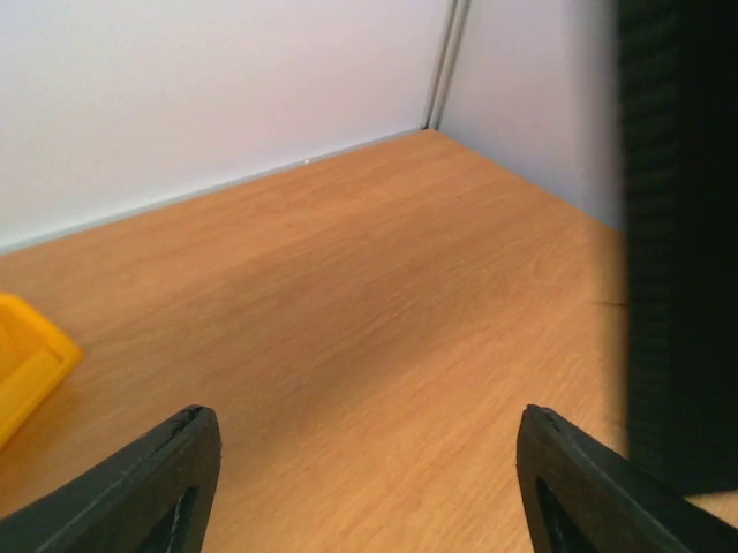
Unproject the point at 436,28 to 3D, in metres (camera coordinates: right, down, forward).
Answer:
(0.122, -0.421, 0.770)

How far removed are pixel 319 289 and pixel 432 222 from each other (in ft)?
0.688

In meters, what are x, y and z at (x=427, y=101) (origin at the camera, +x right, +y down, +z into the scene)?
(0.120, -0.331, 0.870)

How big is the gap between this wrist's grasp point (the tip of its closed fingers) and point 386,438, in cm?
30.1

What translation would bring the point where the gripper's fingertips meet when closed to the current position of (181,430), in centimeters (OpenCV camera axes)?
(-3.5, -0.4, -1.2)

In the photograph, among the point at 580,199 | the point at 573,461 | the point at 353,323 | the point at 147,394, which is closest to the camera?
the point at 573,461

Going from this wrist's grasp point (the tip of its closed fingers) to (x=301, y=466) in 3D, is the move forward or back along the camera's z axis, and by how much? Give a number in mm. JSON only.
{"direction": "forward", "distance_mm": 255}

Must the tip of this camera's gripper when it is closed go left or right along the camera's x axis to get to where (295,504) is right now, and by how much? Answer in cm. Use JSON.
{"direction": "left", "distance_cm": 5.1}

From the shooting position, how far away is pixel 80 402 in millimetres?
366

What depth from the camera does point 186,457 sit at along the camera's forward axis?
0.084m

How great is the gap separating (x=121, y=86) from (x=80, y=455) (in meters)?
0.380

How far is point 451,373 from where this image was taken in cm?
43.4

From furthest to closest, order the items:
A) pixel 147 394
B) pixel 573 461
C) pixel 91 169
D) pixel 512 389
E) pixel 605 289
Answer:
1. pixel 605 289
2. pixel 91 169
3. pixel 512 389
4. pixel 147 394
5. pixel 573 461

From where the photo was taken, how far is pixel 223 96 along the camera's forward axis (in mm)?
580

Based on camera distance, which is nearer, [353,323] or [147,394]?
[147,394]

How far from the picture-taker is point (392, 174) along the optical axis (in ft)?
2.338

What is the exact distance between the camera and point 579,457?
7.4 centimetres

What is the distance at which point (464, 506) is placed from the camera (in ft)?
1.123

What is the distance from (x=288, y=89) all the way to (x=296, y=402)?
45.3 centimetres

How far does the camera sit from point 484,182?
2.394ft

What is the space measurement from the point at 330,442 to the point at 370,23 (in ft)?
1.958

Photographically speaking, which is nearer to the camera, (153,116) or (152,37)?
(152,37)

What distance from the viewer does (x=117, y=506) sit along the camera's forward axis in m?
0.064

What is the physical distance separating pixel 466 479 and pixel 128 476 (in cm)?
34.1

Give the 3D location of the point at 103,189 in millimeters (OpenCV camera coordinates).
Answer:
(-319, -102, 545)

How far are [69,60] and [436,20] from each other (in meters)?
0.562

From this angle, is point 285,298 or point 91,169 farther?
point 91,169
